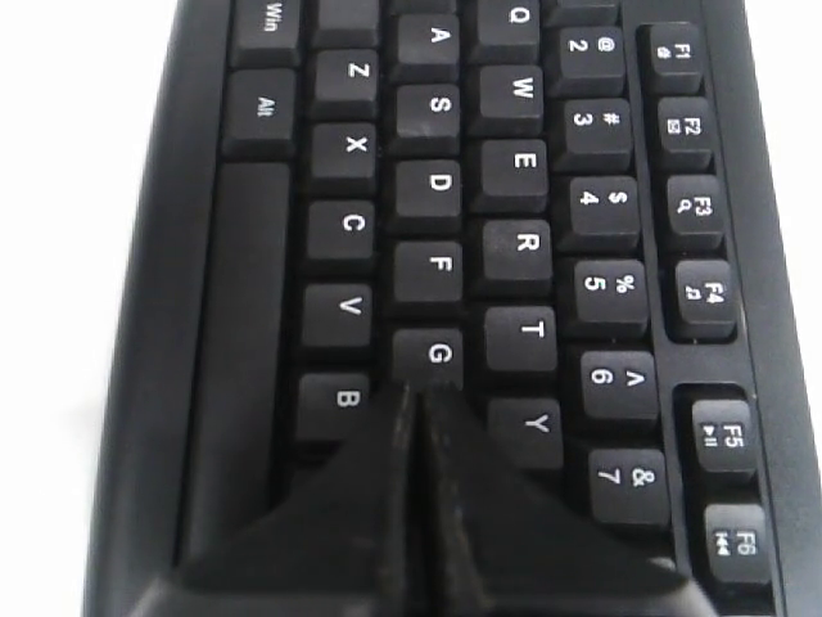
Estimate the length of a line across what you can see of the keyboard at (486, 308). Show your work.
Physical size ~ 14.3 cm
Edges: (123, 308), (791, 308)
Size in the image = 791 - 123 = 668 px
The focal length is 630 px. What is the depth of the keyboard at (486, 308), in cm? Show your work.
Depth = focal length * physical size / size in the image = 630 * 14.3 / 668 = 13.5 cm
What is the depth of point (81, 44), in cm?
17.2
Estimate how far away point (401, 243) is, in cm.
13.6
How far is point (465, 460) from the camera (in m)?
0.085
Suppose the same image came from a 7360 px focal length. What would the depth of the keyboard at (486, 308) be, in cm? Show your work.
Depth = focal length * physical size / size in the image = 7360 * 14.3 / 668 = 157.6 cm
